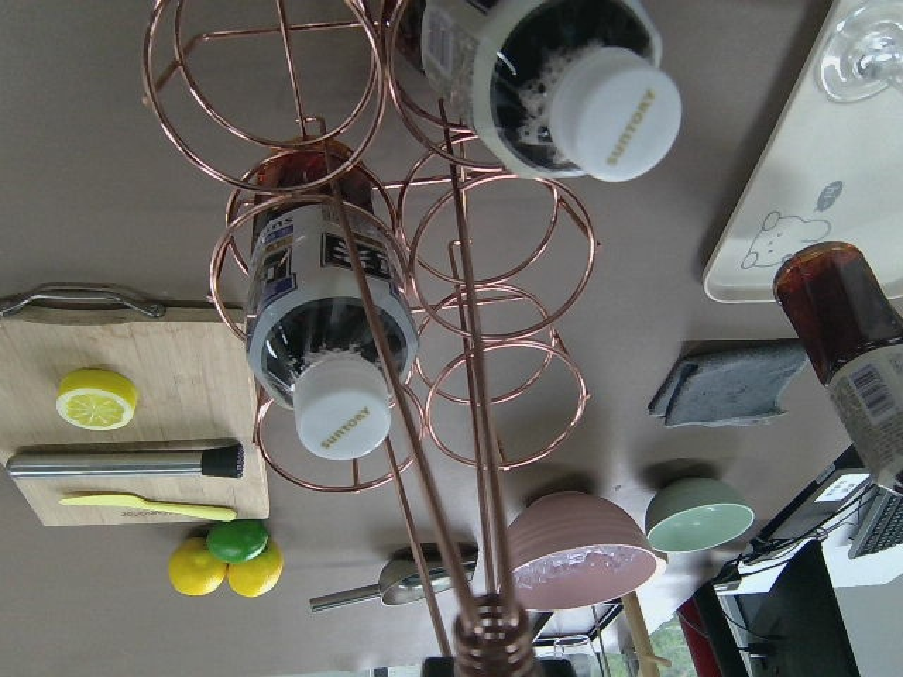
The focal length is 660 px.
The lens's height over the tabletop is thirty-eight centimetres.
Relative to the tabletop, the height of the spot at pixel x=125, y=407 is four centimetres.
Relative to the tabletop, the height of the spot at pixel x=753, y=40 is zero centimetres.
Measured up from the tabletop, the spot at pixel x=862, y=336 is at thirteen centimetres.
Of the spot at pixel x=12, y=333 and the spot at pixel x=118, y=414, the spot at pixel x=12, y=333 is lower.
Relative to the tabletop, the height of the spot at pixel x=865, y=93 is zero centimetres.
